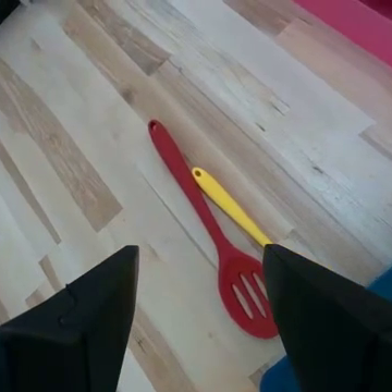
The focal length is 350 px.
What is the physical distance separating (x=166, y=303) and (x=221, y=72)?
27.6cm

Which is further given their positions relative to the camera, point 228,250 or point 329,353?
point 228,250

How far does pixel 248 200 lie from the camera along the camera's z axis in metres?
0.385

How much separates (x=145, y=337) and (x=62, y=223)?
0.177 m

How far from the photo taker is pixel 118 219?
42.2 cm

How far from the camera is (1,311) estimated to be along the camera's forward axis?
43.9 cm

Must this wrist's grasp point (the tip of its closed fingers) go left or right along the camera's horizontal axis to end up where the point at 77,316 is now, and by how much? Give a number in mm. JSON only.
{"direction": "left", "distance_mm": 23}

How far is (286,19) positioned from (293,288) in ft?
1.351

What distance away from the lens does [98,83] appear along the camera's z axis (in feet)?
1.560

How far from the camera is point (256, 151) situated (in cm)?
39.5

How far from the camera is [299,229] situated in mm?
365

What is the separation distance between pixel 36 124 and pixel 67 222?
0.523 ft

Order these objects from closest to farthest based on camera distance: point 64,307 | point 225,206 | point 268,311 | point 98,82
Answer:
point 64,307 → point 268,311 → point 225,206 → point 98,82

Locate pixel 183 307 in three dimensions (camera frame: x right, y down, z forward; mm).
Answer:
(-14, 120, 378)

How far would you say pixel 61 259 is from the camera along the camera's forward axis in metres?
0.432

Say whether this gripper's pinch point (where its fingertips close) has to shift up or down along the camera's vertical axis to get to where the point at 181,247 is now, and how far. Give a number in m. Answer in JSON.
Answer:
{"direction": "down", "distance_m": 0.039}

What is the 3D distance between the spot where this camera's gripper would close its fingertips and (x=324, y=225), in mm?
280

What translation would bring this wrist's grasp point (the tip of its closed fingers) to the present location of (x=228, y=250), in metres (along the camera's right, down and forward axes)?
(0.030, 0.037, 0.257)

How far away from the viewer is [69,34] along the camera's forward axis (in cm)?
51.0

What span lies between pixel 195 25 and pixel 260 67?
10.9 centimetres

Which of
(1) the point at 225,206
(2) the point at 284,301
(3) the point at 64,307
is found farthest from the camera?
(1) the point at 225,206

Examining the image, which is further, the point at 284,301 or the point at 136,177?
the point at 136,177

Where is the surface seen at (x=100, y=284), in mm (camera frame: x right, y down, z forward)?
(-20, 19, 74)

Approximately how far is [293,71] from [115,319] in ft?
1.271

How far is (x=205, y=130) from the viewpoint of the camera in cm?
41.7

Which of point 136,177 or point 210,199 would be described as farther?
point 136,177

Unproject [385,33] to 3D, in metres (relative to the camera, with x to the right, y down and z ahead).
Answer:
(0.187, -0.161, 0.362)
